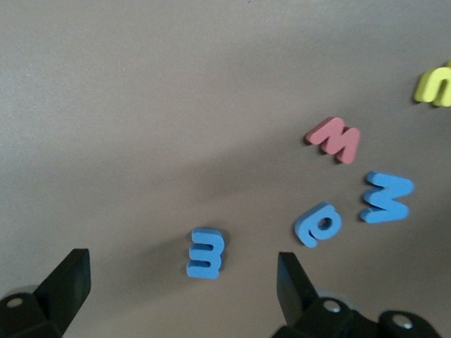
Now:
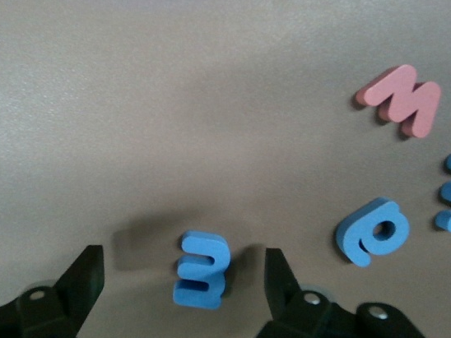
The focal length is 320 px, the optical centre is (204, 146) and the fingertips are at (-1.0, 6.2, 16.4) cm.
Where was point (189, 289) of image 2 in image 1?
[197, 266]
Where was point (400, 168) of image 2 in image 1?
[335, 182]
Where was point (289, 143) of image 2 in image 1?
[261, 168]
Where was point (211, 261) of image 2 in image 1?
[211, 247]
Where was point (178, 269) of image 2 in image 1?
[189, 253]
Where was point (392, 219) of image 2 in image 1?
[330, 216]
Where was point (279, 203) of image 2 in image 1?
[256, 207]
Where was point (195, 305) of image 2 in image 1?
[201, 276]
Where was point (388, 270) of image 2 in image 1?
[328, 249]
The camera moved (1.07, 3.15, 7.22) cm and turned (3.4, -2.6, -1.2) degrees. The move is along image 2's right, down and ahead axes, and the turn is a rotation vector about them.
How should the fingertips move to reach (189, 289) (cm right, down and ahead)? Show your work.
Same point in image 1: (197, 266)
Lens distortion: small
Without the rotation = (197, 266) rotated by (-3.4, 2.6, 1.2) degrees = (209, 288)
Shift in x = 209 − 189 = 20 px
Pixels from centre = 209 − 204 = 5 px
Depth = (focal length × move right − pixels from centre × move ahead) / shift = (320 × 1.07 − 5 × 7.22) / 20 = (342.4 − 36.1) / 20 = 306.3 / 20 = 15.3 cm
Right of the camera = (x − centre x) × depth / focal length = (189 − 204) × 15.3 / 320 = -0.7 cm
Down from the camera = (y − centre y) × depth / focal length = (289 − 146) × 15.3 / 320 = 6.8 cm
Offset = (right, down, depth) − fingertips = (-0.7, 6.8, 15.3) − (-1.0, 6.2, 16.4) = (0.3, 0.6, -1.1) cm
Would closing now pinch that exact spot? yes
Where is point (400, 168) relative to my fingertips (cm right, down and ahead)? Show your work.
Same point in image 1: (335, 182)
Lens distortion: small
Without the rotation = (335, 182) rotated by (-3.4, 2.6, 1.2) degrees = (353, 205)
Shift in x = 353 − 400 = -47 px
Pixels from centre = 353 − 204 = 149 px
Depth = (focal length × move right − pixels from centre × move ahead) / shift = (320 × 1.07 − 149 × 7.22) / (-47) = (342.4 − 1075.78) / (-47) = -733.38 / (-47) = 15.6 cm
Right of the camera = (x − centre x) × depth / focal length = (400 − 204) × 15.6 / 320 = 9.6 cm
Down from the camera = (y − centre y) × depth / focal length = (168 − 146) × 15.6 / 320 = 1.1 cm
Offset = (right, down, depth) − fingertips = (9.6, 1.1, 15.6) − (-1.0, 6.2, 16.4) = (10.6, -5.1, -0.8) cm
Would closing now pinch that exact spot? no
